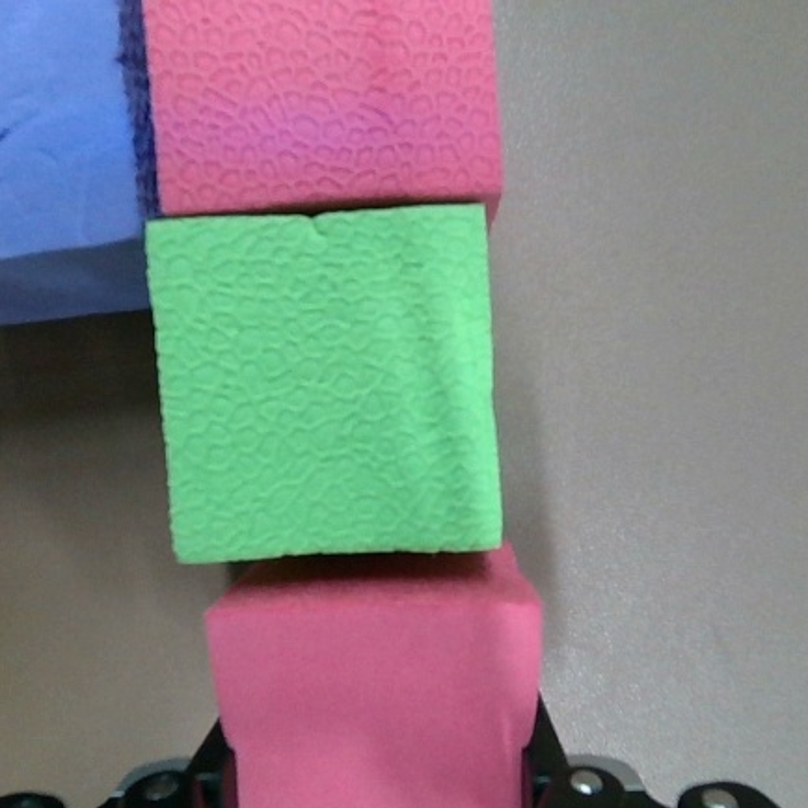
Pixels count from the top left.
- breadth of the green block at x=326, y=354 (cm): 6
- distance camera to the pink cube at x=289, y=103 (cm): 12
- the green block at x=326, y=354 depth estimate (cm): 12
